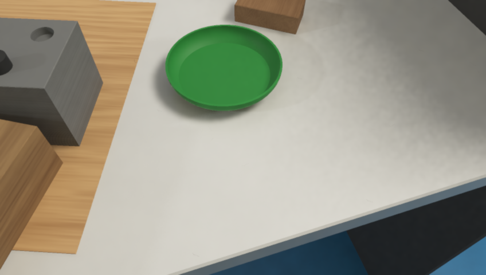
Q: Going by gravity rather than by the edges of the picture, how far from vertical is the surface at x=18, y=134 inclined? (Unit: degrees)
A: 90
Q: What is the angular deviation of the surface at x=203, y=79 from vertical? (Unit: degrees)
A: 90
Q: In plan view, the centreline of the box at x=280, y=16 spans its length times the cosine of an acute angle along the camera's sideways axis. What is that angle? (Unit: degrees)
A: 18
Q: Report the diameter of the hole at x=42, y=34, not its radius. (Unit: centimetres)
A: 1.9
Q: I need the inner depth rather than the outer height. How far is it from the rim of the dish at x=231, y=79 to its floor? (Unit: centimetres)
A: 1.6
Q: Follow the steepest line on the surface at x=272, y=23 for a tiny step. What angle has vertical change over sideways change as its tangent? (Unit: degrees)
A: 90
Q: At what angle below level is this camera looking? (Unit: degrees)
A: 54
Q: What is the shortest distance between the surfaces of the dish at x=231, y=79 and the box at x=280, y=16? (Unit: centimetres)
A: 3.2
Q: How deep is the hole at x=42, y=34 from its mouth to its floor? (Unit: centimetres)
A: 0.8
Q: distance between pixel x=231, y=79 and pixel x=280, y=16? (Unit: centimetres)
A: 10.3
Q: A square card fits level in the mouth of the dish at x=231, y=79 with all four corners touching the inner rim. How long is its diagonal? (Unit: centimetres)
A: 11.6
